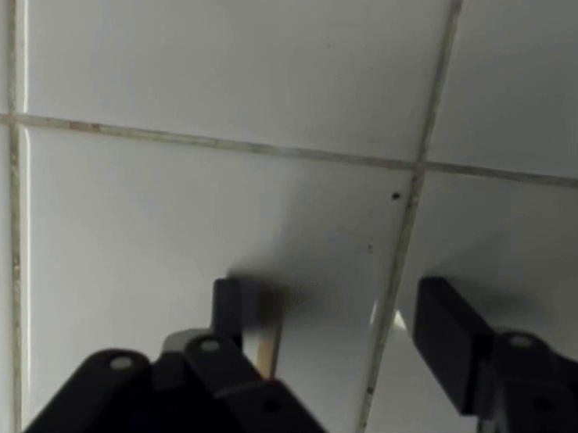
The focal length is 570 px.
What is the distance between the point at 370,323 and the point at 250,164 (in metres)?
0.060

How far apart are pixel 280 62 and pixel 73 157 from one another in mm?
62

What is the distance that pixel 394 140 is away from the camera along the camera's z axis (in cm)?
15.9

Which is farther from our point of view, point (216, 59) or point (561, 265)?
point (561, 265)

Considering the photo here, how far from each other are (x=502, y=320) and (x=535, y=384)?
7.2 cm

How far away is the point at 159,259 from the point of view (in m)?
0.164

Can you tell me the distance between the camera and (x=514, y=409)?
0.098 m

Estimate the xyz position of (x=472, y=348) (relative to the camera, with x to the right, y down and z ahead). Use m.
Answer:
(0.041, 0.030, 0.135)

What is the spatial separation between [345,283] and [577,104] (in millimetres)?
77

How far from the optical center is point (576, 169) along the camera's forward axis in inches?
6.48

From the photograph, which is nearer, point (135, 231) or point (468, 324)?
point (468, 324)

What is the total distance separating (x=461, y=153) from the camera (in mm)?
162

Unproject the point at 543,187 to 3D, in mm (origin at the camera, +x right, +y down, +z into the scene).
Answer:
(69, -8, 165)

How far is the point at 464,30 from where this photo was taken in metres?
0.153

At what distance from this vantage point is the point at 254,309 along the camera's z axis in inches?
6.67

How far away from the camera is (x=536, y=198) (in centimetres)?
16.6

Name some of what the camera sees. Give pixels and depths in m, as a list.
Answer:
- thin tan stick (267, 355): 0.173 m
